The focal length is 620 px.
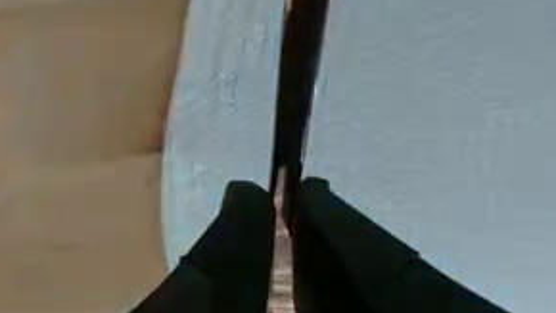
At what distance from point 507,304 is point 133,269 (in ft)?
0.404

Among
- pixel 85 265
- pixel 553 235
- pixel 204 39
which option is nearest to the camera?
pixel 204 39

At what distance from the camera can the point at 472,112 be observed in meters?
0.188

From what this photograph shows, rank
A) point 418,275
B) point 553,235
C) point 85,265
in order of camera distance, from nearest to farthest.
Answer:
point 418,275 → point 85,265 → point 553,235

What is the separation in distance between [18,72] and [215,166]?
60 mm

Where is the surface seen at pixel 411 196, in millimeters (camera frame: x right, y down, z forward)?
(40, 12, 195)

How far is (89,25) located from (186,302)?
0.369 feet

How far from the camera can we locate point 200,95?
0.170 meters

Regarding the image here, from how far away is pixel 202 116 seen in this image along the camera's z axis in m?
0.173

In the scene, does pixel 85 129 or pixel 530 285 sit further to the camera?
pixel 530 285

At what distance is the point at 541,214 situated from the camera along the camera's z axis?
0.206m

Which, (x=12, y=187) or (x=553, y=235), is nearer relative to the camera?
(x=12, y=187)

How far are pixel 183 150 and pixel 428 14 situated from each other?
0.078m

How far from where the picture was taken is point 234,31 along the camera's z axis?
0.165 m

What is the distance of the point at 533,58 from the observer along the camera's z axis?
18.5cm

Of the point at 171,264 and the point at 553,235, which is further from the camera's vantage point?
the point at 553,235

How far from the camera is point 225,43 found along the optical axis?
0.166 meters

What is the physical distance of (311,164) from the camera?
0.604 feet

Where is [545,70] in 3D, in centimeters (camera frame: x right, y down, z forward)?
(7.8, -2.6, 18.7)

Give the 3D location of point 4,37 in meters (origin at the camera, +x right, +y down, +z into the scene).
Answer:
(-0.071, -0.031, 0.155)

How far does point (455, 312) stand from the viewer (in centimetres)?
6.5

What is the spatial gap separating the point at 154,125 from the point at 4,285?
2.63 inches

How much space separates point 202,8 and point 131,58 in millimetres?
23
